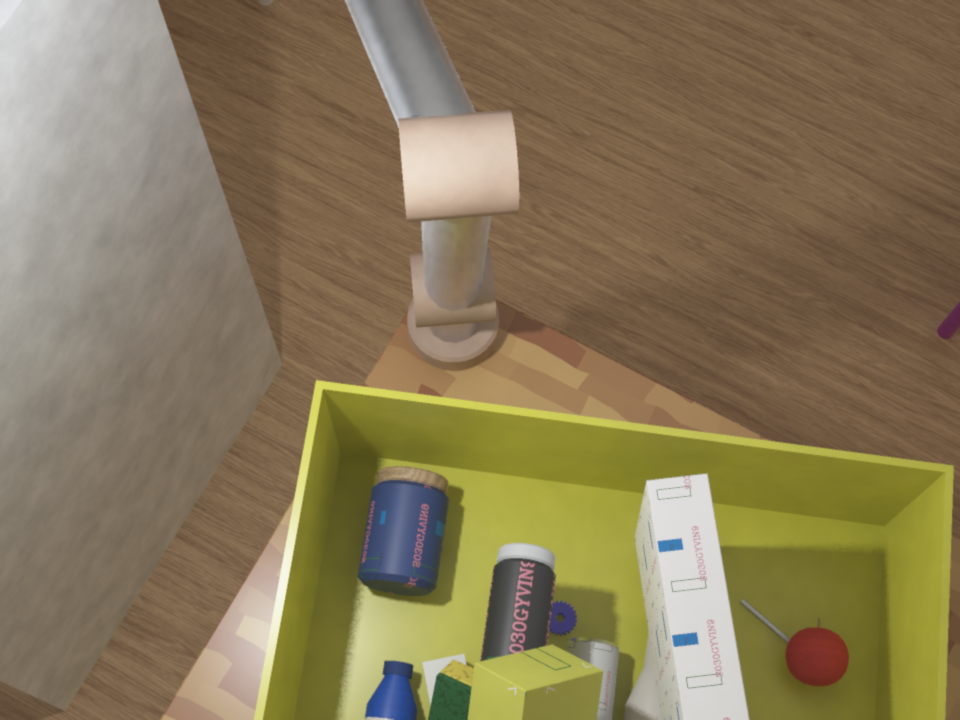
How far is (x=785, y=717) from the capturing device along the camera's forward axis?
1543 mm

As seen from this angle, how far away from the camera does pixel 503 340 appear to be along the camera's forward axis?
66.13 inches

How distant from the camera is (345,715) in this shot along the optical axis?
5.050 ft

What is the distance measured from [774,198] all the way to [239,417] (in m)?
0.98

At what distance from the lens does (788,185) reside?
2.61 metres

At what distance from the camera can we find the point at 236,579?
2376 mm

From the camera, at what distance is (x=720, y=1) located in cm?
273.6

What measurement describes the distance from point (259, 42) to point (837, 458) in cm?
161.7

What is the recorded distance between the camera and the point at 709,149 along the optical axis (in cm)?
263.6

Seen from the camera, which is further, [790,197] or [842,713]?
[790,197]

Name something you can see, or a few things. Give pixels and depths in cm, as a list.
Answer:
- jar [519,600]: 141.9 cm

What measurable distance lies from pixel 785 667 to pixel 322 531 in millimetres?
497

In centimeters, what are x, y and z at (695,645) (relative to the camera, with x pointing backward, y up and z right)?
(-130.3, -24.5, 18.5)

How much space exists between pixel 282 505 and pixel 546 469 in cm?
92.6

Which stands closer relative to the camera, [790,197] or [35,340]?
[35,340]

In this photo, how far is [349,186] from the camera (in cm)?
260.6

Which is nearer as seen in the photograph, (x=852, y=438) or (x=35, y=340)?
(x=35, y=340)

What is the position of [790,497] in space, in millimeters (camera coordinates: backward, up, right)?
(-1556, -141, 319)
